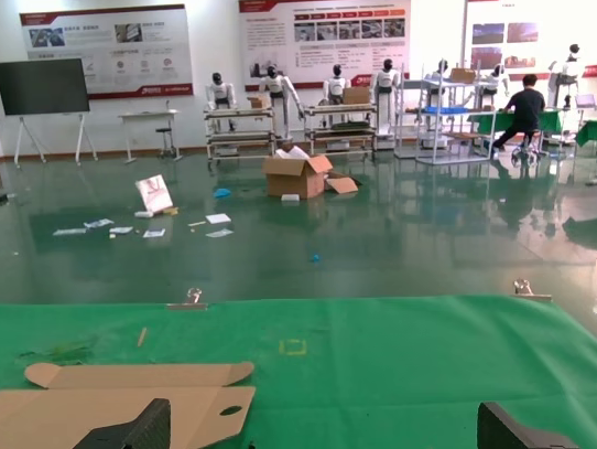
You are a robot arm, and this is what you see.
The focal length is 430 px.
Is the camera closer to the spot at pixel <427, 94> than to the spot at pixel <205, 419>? no
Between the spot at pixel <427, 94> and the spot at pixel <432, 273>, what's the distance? 435 cm
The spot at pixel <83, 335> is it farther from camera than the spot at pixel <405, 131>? no
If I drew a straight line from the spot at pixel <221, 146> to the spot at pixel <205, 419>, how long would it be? 670 cm
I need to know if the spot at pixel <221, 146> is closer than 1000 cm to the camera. yes
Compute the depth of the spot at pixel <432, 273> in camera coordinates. 286 cm
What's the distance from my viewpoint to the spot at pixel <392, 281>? 275 cm
